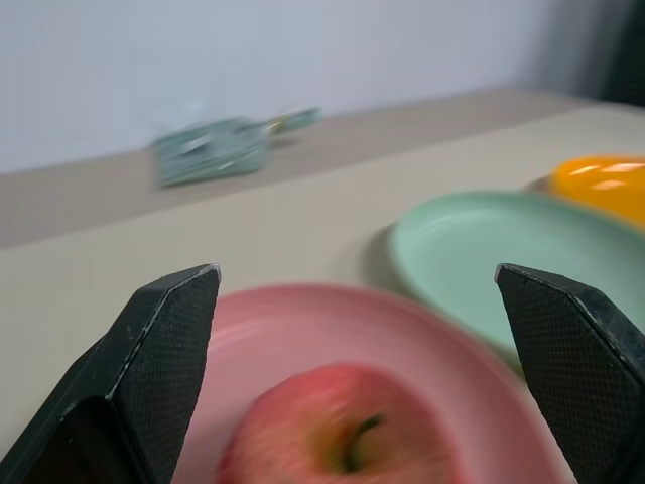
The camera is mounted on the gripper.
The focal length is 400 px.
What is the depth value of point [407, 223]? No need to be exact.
Around 31 centimetres.
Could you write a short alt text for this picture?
A gripper hovers over a red apple on a pink plate, with a green plate nearby on a pale tabletop.
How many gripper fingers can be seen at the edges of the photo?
Two
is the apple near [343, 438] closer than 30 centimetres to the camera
Yes.
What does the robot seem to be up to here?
Picking up or placing an apple
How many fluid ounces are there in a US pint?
There are 16 US fluid ounces in a US pint.
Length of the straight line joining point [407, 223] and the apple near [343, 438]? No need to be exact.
They're about 21 centimetres apart.
